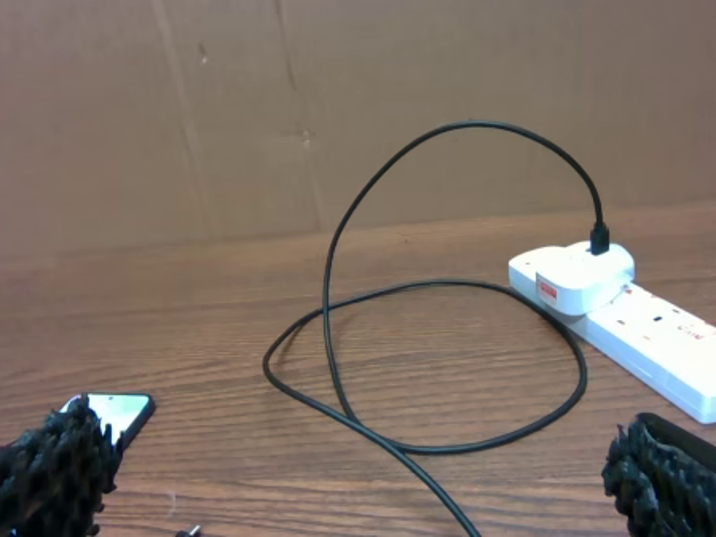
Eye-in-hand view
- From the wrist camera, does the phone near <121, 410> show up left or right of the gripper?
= left
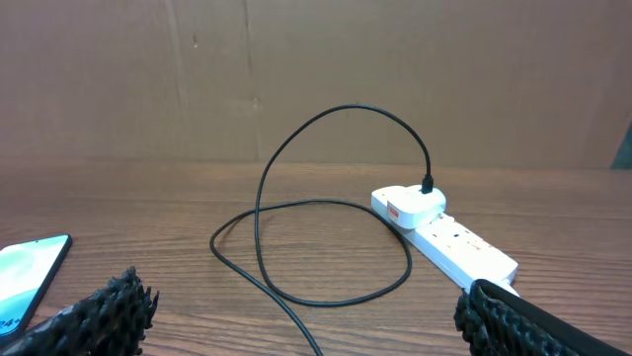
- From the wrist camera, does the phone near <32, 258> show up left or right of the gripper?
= left
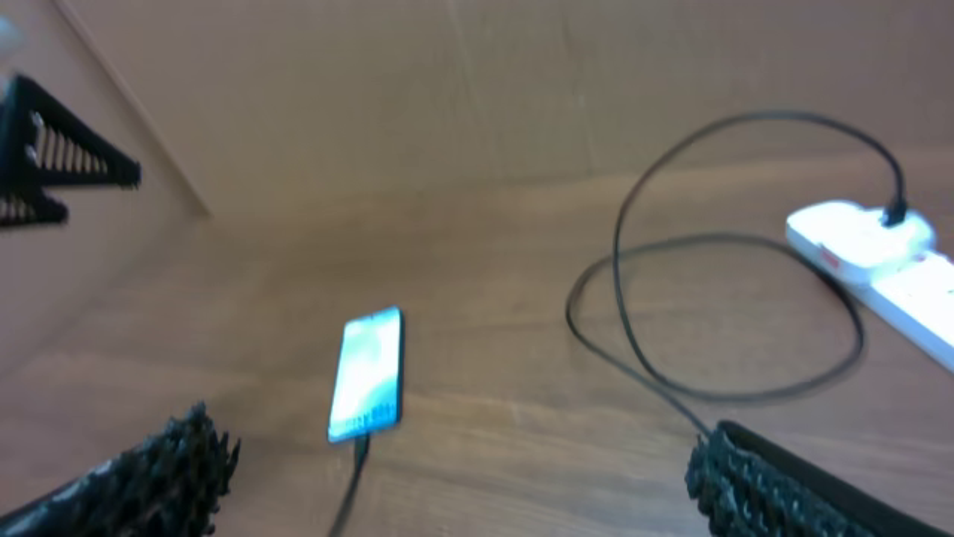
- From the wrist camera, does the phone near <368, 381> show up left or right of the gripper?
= left
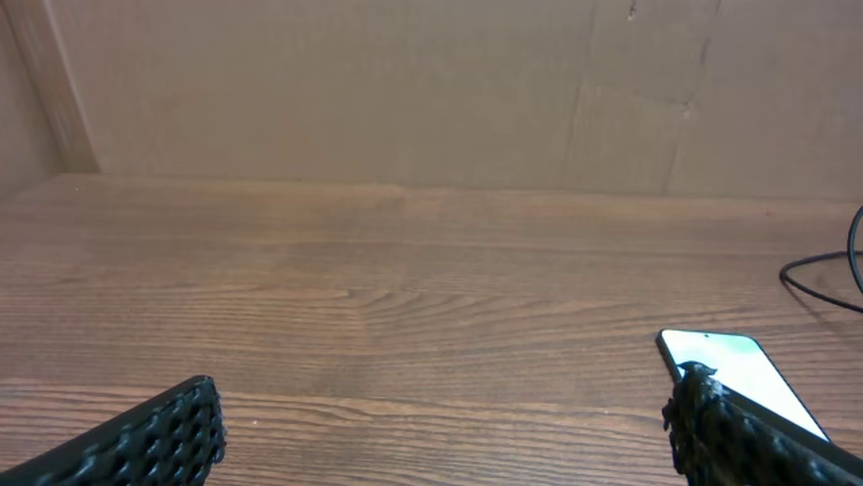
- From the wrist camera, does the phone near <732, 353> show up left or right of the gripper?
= right
